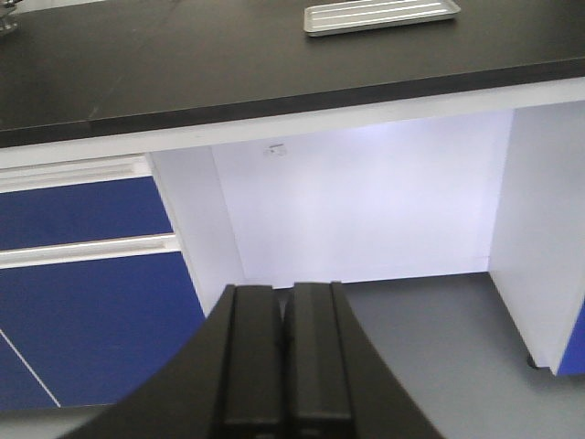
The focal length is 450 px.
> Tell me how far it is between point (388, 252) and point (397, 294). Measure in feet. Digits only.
0.4
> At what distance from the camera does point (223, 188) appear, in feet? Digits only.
3.6
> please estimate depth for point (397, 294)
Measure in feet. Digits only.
4.1
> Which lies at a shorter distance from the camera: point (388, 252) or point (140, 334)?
point (140, 334)
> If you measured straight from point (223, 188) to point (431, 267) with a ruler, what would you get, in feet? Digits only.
2.0
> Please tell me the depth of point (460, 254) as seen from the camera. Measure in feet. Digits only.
4.0
